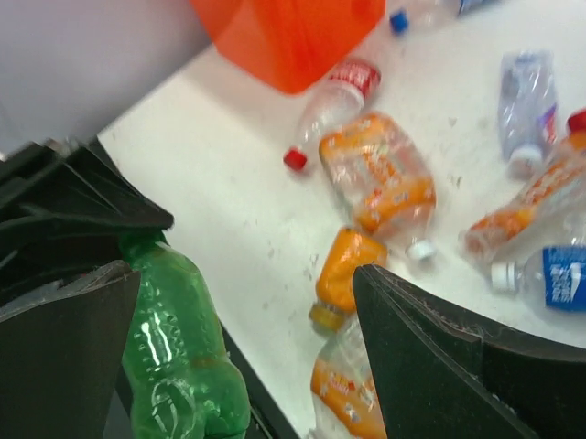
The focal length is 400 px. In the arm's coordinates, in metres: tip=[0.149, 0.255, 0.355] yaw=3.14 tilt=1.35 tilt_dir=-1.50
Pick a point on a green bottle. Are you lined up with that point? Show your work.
Green bottle: pixel (190, 400)
Spot straight below the gripper: (339, 363)
Gap right in the image ≈ -0.045 m
Gap up in the image ≈ -0.043 m
Image right, in the arm's axes = (cos(yaw), sin(yaw)) = (cos(3.14), sin(3.14)) = (-1.000, 0.002)
Image up, in the arm's axes = (-sin(yaw), cos(yaw)) = (-0.002, -1.000)
Move = gap right × image right + gap up × image up = -0.045 × (-1.000, 0.002) + (-0.043) × (-0.002, -1.000) = (0.045, 0.043) m
Goal = tip + move = (0.149, 0.255) + (0.045, 0.043) = (0.194, 0.298) m
Distance to move = √(0.045² + 0.043²) = 0.062 m
Lined up (within 0.02 m)? 0.062 ≥ 0.02, so no
